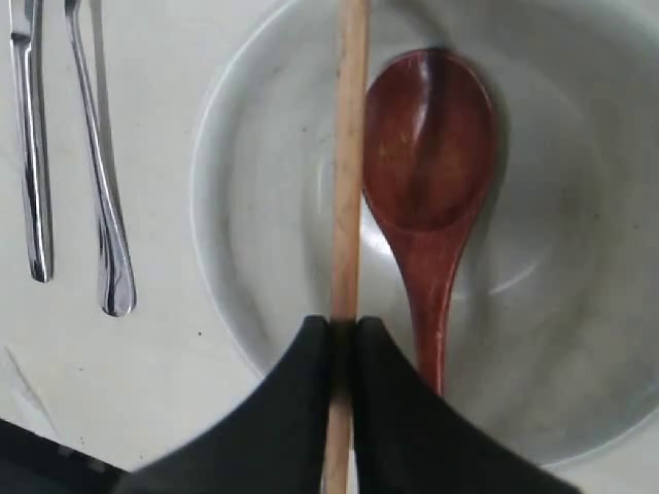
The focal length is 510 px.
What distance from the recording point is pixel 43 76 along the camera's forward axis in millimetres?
211

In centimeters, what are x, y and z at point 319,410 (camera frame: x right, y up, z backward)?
(-0.1, -2.8, -7.9)

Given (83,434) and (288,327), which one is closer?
(288,327)

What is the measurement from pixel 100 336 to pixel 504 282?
0.193 m

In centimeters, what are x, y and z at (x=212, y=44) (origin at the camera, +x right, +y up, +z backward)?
(-4.1, 6.4, -18.0)

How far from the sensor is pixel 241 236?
0.493 ft

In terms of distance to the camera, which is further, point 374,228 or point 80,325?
point 80,325

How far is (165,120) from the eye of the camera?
198 millimetres

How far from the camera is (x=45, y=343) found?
268mm

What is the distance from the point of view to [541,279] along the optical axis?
156 mm

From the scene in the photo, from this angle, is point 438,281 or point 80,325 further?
point 80,325

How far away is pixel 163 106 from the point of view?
0.196 meters

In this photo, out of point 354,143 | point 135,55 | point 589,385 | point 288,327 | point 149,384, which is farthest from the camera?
point 149,384

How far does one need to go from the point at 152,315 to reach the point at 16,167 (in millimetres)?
91

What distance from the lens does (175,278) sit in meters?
0.221

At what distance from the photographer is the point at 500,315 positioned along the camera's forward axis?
6.41 inches

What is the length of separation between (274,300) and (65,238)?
13.3 centimetres

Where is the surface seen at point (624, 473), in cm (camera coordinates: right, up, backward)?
(10.2, -8.5, -17.6)

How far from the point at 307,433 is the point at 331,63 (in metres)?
0.102

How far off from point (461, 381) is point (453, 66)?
0.306ft

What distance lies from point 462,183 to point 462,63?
3.2 centimetres

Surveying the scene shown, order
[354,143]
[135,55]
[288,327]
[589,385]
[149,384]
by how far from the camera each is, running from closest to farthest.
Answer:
[354,143] → [589,385] → [288,327] → [135,55] → [149,384]

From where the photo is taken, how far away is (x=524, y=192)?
0.152 meters
